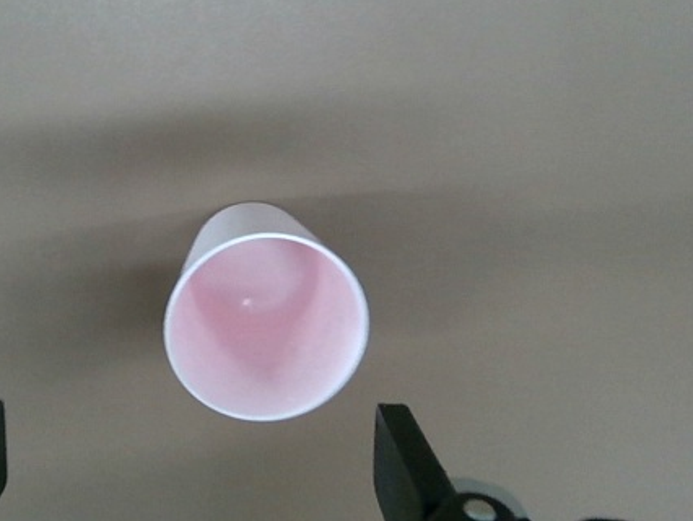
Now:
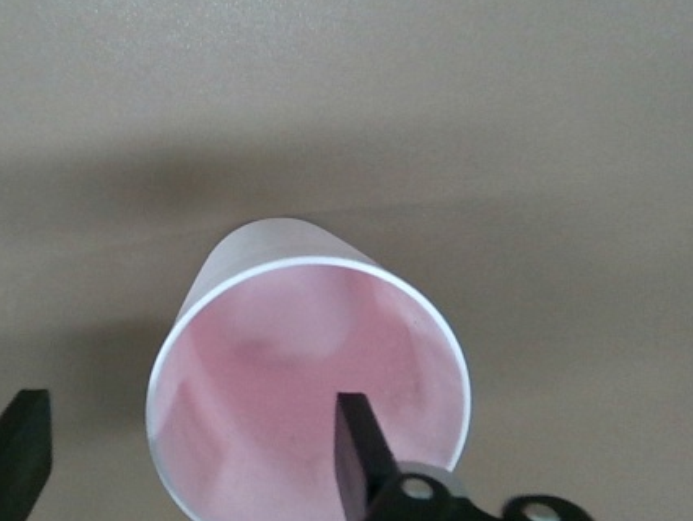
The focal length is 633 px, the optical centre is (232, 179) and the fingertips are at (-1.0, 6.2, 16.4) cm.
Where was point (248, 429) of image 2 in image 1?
[226, 345]
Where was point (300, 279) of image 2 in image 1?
[267, 246]
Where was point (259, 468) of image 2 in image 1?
[235, 370]
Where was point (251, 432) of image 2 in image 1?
[230, 349]
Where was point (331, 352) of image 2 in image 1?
[287, 299]
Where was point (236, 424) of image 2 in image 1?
[218, 341]
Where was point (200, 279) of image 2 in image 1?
[197, 244]
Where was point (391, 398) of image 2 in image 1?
[322, 332]
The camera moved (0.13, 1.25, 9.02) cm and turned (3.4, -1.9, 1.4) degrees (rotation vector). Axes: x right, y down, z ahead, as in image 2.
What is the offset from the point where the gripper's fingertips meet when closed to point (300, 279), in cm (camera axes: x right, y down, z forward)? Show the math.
Match in image 1: (267, 246)
Lens distortion: small
Without the rotation = (267, 246) rotated by (-3.4, 1.9, -1.4) degrees = (291, 283)
Disparity in x = 291 - 300 = -9 px, too small to triangulate
Estimated depth: about 22.1 cm
Right of the camera = (x - centre x) * depth / focal length = (300 - 232) * 22.1 / 633 = 2.4 cm
Down from the camera = (y - centre y) * depth / focal length = (279 - 179) * 22.1 / 633 = 3.5 cm
From the fingertips = (right, down, depth) - fingertips = (2.4, 3.5, 22.1) - (-1.0, 6.2, 16.4) = (3.4, -2.7, 5.7) cm
If I closed now, would that point be between the fingertips? no
